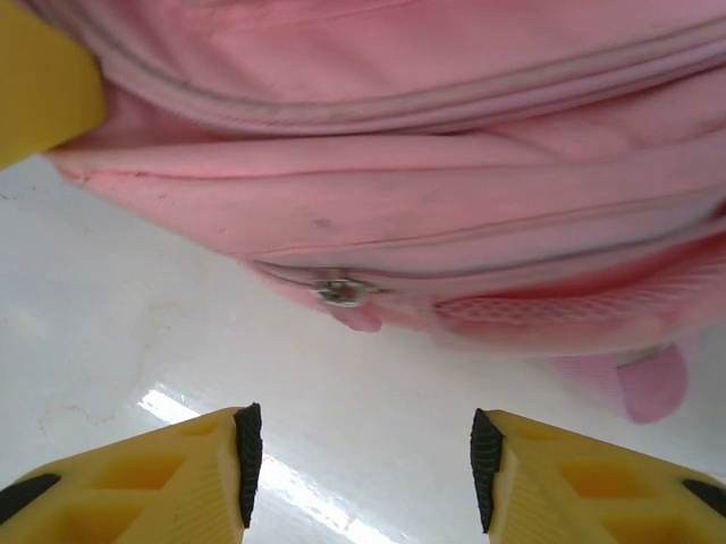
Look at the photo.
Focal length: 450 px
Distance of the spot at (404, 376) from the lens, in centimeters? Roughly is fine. 20 cm
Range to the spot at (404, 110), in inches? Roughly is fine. 4 in
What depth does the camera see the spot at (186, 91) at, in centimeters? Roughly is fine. 10 cm
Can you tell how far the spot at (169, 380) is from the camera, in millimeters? 203 mm
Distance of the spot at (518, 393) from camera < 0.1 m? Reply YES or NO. NO
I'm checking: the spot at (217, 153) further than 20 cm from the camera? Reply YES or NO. NO
